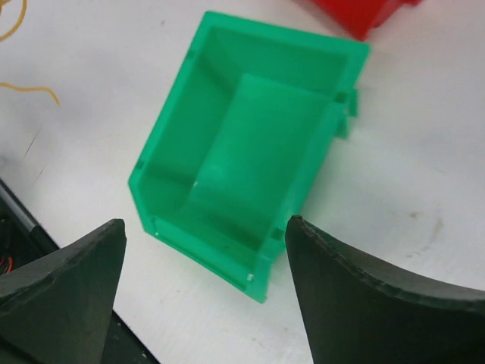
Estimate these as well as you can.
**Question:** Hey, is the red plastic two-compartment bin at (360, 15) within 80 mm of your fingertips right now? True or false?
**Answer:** False

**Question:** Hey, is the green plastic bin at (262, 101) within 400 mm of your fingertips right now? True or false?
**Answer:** True

